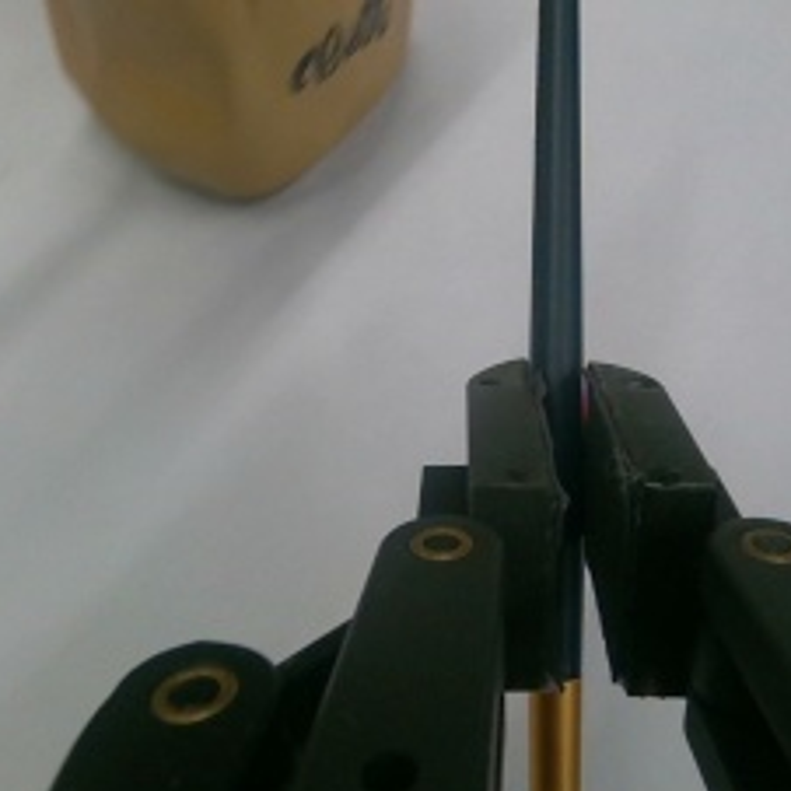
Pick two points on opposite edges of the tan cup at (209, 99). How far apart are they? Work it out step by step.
True size ≈ 6.5 cm
Endpoints: (85, 99), (379, 99)
Size in the image = 379 − 85 = 294 px
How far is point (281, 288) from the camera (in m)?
0.176
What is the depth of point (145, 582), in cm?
15.2
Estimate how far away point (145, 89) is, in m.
0.154
